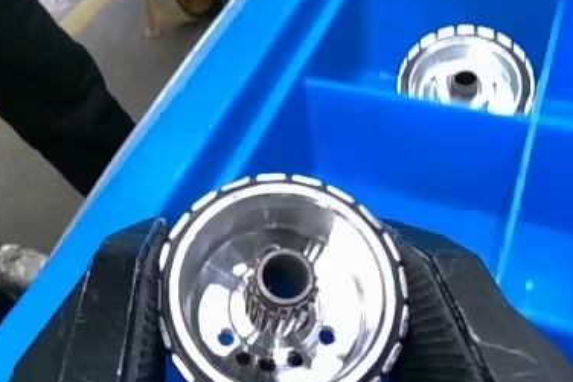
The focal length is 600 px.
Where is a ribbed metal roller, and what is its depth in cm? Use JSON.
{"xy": [285, 311], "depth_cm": 8.1}
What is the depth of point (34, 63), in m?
0.707
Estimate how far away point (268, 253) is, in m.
0.086
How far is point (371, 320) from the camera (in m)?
0.080
